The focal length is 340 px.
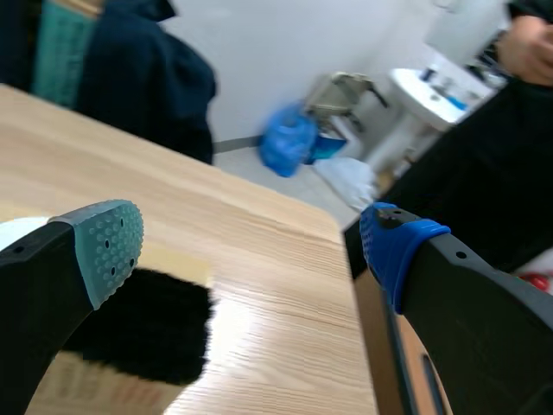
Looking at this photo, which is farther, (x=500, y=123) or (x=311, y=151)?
(x=311, y=151)

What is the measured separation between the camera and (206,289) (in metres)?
0.270

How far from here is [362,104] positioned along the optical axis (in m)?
2.563

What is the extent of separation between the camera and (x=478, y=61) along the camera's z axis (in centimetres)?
235.3

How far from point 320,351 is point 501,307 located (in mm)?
393

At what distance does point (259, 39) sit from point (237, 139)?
63.2 cm

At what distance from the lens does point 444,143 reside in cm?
89.0

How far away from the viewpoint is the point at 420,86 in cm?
218.1

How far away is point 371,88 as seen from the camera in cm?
240.3

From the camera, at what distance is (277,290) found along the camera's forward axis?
18.02 inches

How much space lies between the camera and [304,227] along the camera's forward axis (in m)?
0.578

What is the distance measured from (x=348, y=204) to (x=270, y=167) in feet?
1.942

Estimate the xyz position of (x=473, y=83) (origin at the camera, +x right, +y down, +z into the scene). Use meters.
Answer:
(1.261, -0.806, 2.202)

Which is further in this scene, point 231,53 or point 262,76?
point 262,76

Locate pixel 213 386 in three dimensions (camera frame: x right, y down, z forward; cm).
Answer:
(-6.8, 18.0, 33.4)

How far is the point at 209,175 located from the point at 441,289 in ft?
1.622

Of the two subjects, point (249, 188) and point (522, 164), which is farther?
point (522, 164)

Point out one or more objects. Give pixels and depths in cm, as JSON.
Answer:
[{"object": "white basin", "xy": [432, 86], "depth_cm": 230.4}]
